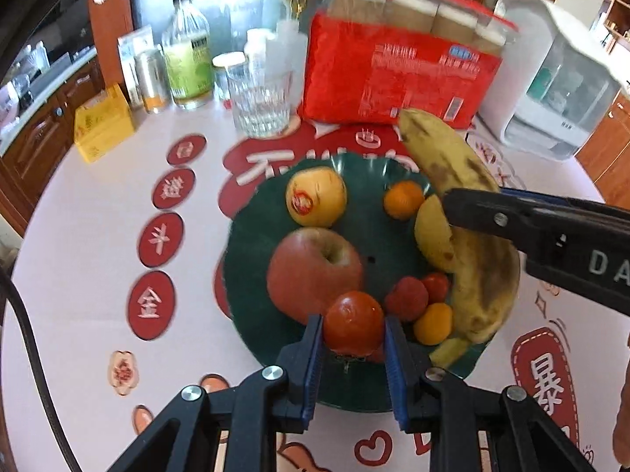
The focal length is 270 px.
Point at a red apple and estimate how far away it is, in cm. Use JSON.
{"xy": [314, 276], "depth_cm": 16.1}
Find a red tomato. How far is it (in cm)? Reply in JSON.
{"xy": [353, 322], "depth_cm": 11.0}
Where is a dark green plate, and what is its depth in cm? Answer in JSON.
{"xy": [377, 239], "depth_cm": 24.4}
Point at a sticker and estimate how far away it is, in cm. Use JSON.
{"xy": [301, 201], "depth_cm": 20.5}
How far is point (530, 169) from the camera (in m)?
0.388
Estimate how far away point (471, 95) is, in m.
0.322
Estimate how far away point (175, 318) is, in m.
0.185
